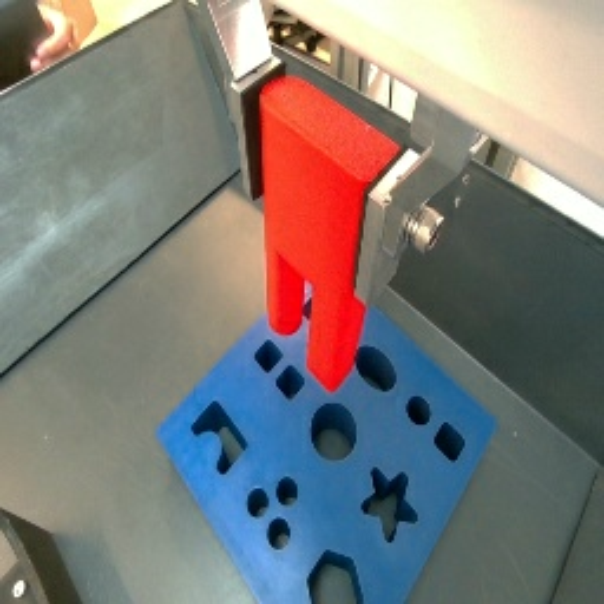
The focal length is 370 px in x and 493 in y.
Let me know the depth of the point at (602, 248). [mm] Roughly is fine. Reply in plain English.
Somewhere near 302 mm.
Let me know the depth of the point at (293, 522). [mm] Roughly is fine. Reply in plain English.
Somewhere near 305 mm.
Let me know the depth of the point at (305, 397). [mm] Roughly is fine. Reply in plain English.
Somewhere near 355 mm.
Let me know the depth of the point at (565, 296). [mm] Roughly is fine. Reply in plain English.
Somewhere near 334 mm.
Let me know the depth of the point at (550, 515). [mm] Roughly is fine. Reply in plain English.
Somewhere near 343 mm.
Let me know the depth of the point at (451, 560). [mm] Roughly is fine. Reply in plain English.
Somewhere near 330 mm.
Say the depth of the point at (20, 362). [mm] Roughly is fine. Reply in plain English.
Its depth is about 446 mm.
